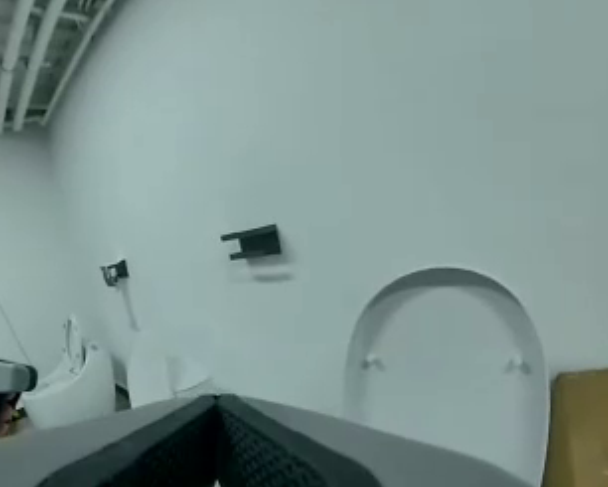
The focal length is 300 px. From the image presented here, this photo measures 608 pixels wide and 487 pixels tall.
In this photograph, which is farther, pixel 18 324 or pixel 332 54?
pixel 18 324

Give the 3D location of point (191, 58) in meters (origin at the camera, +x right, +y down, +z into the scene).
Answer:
(-0.402, -0.738, 1.010)

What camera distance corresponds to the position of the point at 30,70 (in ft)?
4.219

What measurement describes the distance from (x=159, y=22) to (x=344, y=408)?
5.165 ft

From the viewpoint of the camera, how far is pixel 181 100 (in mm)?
1077

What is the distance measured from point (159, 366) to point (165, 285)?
1.691ft

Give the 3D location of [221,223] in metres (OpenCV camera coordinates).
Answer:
(-0.304, -0.076, 1.086)

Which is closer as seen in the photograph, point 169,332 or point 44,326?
point 169,332

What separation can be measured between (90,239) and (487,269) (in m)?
2.290

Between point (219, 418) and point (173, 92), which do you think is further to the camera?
point (173, 92)

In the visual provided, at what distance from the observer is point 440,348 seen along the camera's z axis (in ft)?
1.735

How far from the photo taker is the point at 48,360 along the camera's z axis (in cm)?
185.8

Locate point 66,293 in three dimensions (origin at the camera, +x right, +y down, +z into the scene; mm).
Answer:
(-2080, 455, 2085)

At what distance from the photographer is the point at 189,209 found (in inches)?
45.90

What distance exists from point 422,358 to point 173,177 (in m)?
1.121

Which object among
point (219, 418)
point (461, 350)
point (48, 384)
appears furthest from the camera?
point (48, 384)

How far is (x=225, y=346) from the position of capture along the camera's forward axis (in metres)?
1.206

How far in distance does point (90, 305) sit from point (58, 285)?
1.273ft

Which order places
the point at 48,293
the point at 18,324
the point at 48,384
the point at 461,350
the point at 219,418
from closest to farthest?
1. the point at 219,418
2. the point at 461,350
3. the point at 48,384
4. the point at 18,324
5. the point at 48,293

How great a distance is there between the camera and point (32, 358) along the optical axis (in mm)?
1750

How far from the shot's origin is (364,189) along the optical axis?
0.800 m

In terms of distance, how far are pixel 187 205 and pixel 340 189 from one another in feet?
2.199

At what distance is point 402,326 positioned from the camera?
56.2 cm
